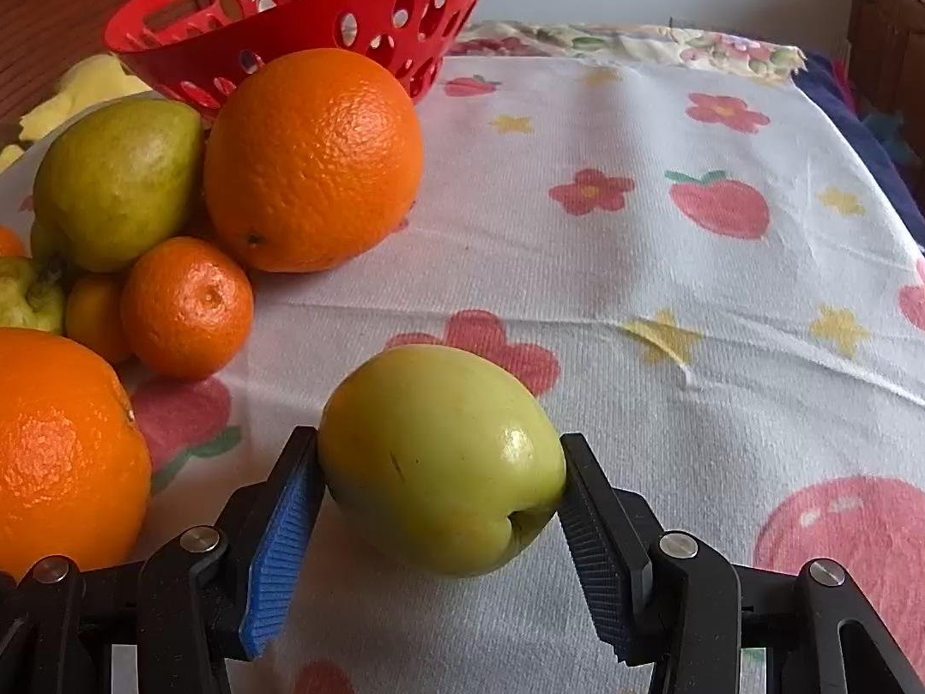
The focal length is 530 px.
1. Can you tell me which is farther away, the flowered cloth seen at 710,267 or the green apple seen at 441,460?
I think the flowered cloth.
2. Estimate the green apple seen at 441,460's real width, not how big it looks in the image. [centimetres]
That'd be about 4.4 centimetres.
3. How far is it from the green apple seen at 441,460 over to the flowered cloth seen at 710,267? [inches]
It comes to 5.5 inches.
